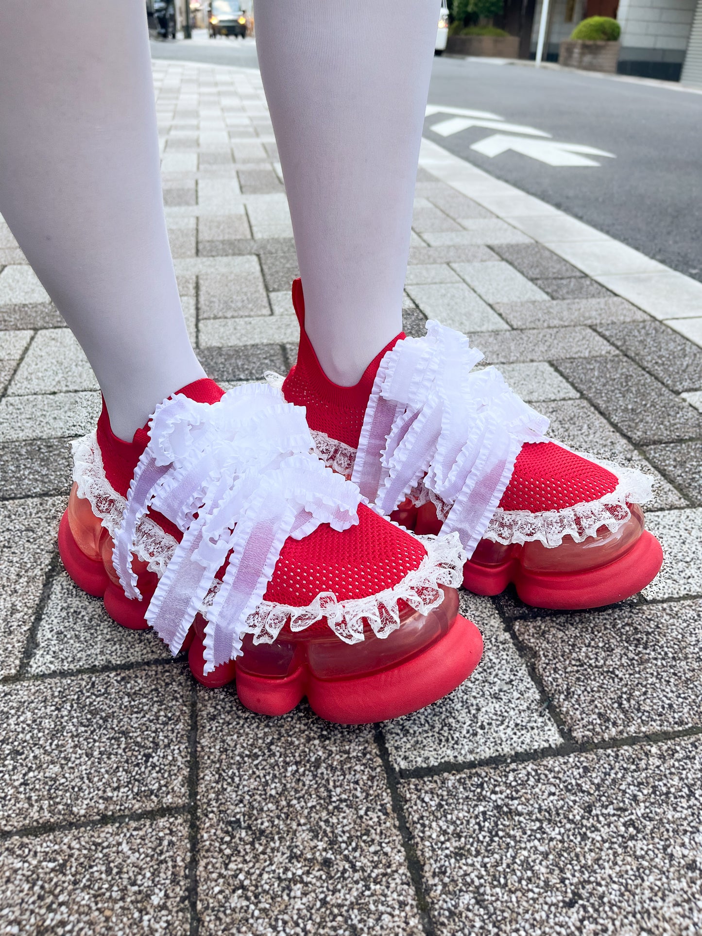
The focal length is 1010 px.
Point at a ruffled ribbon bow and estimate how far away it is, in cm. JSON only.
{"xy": [228, 507], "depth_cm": 55.4}
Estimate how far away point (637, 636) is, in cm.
63.2
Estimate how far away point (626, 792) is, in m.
0.532
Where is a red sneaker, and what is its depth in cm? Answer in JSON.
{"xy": [265, 560], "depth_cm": 55.3}
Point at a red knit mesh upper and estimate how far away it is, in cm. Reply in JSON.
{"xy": [305, 557], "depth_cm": 56.0}
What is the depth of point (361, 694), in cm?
55.1
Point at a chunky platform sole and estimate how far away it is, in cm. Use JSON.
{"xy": [301, 683], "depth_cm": 57.2}
